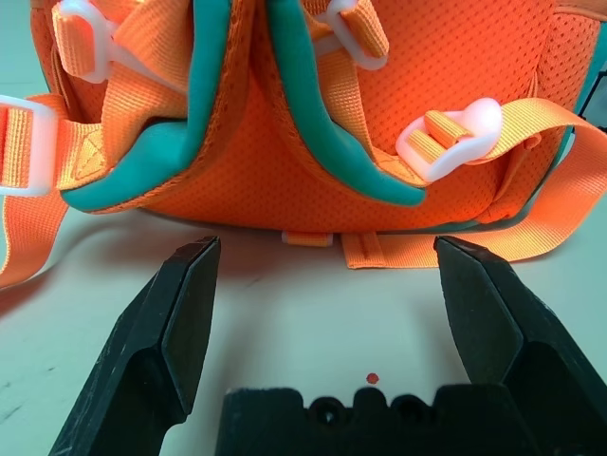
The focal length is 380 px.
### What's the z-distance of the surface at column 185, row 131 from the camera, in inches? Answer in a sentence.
The z-distance from the camera to the surface at column 185, row 131 is 4.5 inches.

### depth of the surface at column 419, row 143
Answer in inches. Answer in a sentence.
The distance between the lens and the surface at column 419, row 143 is 5.8 inches.

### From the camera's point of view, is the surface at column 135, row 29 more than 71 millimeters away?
Yes.

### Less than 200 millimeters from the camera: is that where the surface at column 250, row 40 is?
Yes.

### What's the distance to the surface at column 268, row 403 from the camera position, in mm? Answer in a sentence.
The distance between the lens and the surface at column 268, row 403 is 61 millimeters.

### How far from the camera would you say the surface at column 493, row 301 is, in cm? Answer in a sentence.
The distance between the lens and the surface at column 493, row 301 is 8.7 centimeters.

